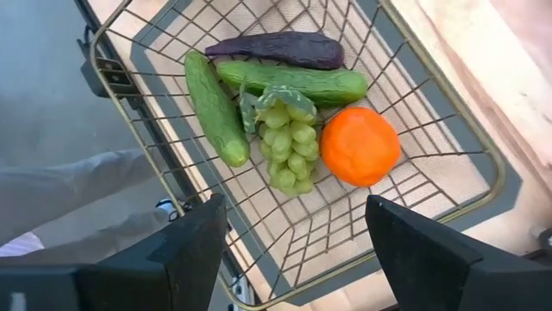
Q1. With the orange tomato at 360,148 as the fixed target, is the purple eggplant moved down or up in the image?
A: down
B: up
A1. A

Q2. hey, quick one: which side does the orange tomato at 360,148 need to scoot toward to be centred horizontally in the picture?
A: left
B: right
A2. A

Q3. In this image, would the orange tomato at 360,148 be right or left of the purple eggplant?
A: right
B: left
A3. A

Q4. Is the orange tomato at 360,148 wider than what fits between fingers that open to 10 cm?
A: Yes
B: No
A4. B

